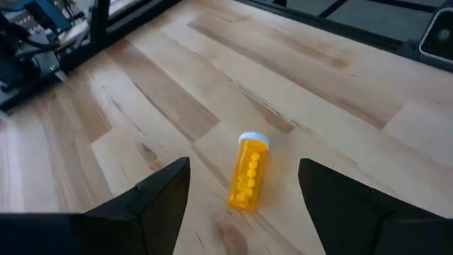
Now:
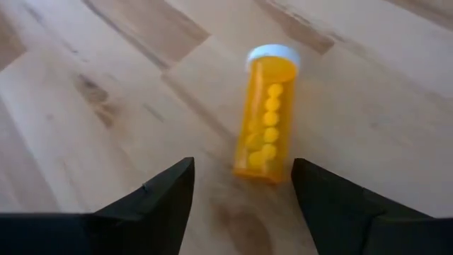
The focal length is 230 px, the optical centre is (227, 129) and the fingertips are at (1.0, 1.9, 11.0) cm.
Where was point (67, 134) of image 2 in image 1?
[132, 180]
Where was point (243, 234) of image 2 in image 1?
[230, 242]
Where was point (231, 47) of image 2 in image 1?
[232, 129]
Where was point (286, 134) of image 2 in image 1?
[259, 183]
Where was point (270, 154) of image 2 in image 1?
[249, 194]
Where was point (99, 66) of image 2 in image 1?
[153, 139]
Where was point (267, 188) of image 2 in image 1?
[246, 215]
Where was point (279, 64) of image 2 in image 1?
[256, 142]
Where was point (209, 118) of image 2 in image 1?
[217, 172]
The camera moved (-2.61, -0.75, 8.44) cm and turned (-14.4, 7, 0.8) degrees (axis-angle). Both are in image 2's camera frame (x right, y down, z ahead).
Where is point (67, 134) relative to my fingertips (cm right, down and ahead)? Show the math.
Same point in image 1: (132, 180)
Lens distortion: small
Without the rotation = (132, 180) rotated by (14.4, -7, -0.8) degrees = (100, 124)
Shift in x = 100 - 67 = 33 px
Pixels from centre = 100 - 227 = -127 px
Depth = (focal length × move right - pixels from centre × move ahead) / shift = (230 × (-2.61) - (-127) × 8.44) / 33 = (-600.3 - (-1071.88)) / 33 = 471.58 / 33 = 14.3 cm
Right of the camera = (x - centre x) × depth / focal length = (67 - 227) × 14.3 / 230 = -9.9 cm
Down from the camera = (y - centre y) × depth / focal length = (134 - 129) × 14.3 / 230 = 0.3 cm
From the fingertips = (right, down, depth) - fingertips = (-9.9, 0.3, 14.3) - (1.0, 1.9, 11.0) = (-10.9, -1.6, 3.3) cm
Between the fingers? no
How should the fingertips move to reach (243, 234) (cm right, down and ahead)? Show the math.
Same point in image 1: (230, 242)
Lens distortion: small
Without the rotation = (230, 242) rotated by (14.4, -7, -0.8) degrees = (204, 177)
Shift in y = 177 - 234 = -57 px
Pixels from centre = 177 - 129 = 48 px
Depth = (focal length × move down - pixels from centre × move ahead) / shift = (230 × (-0.75) - 48 × 8.44) / (-57) = (-172.5 - 405.12) / (-57) = -577.62 / (-57) = 10.1 cm
Right of the camera = (x - centre x) × depth / focal length = (243 - 227) × 10.1 / 230 = 0.7 cm
Down from the camera = (y - centre y) × depth / focal length = (234 - 129) × 10.1 / 230 = 4.6 cm
From the fingertips = (right, down, depth) - fingertips = (0.7, 4.6, 10.1) - (1.0, 1.9, 11.0) = (-0.3, 2.7, -0.9) cm
Between the fingers? no
